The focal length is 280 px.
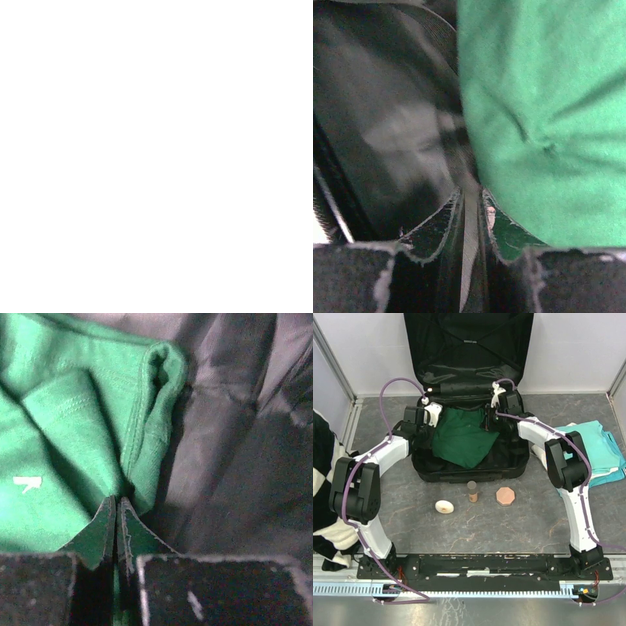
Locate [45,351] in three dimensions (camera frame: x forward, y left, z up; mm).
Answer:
(149, 62, 66)

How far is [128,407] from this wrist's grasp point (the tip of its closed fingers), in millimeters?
51

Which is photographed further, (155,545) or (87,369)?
(87,369)

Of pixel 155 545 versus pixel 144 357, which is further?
pixel 144 357

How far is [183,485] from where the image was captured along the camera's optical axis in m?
0.143

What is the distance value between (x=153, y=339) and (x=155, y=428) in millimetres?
45

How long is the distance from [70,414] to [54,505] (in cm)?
4.9

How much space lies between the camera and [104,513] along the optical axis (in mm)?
114

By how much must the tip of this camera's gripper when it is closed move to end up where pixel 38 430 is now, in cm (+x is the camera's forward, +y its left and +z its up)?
(0.3, 4.5, 3.9)

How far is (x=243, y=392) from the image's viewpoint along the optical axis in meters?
0.136

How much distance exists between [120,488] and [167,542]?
0.037 metres

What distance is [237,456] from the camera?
5.41 inches

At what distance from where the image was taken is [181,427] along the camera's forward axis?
14.4cm

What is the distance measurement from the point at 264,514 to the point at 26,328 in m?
0.158

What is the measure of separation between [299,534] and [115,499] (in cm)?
8.6

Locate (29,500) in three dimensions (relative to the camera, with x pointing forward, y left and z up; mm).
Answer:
(146, 70, -17)

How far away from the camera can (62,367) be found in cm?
15.3

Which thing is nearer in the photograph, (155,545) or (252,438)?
(155,545)

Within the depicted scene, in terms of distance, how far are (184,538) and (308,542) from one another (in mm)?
55

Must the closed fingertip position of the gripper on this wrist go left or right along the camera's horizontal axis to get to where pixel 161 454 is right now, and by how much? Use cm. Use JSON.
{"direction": "right", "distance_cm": 2.3}

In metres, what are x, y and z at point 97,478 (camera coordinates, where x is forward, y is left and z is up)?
(0.145, 0.031, -0.005)

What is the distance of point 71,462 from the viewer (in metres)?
0.148

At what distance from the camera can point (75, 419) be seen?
0.480 feet

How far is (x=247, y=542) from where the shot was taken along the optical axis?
0.141 metres
